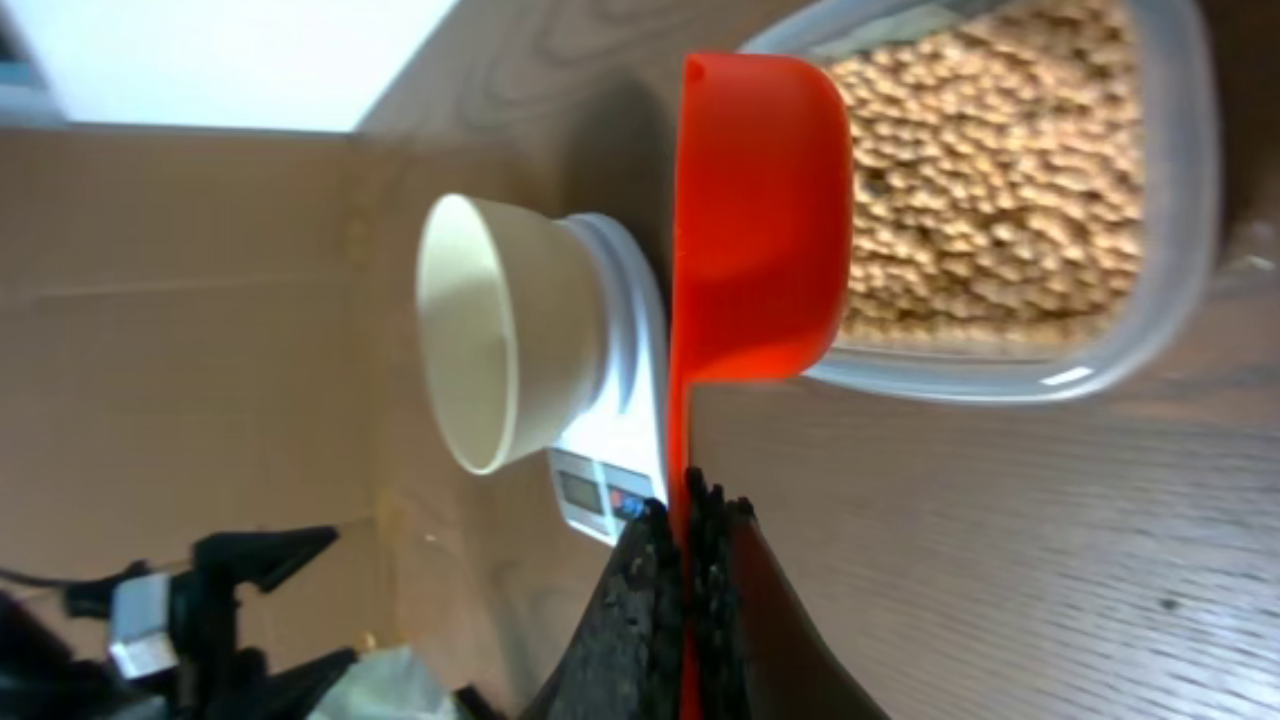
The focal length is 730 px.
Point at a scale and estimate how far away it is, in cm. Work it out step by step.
Position in the image: (604, 453)
Opposite edges: (608, 219), (608, 543)
Size in pixels = 543 - 219 = 324 px
Real size ≈ 22.0 cm
Depth = focal length · real size / size in pixels = 730 · 22.0 / 324 = 49.6 cm
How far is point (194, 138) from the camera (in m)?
1.017
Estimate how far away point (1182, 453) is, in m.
0.215
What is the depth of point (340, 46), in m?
0.776
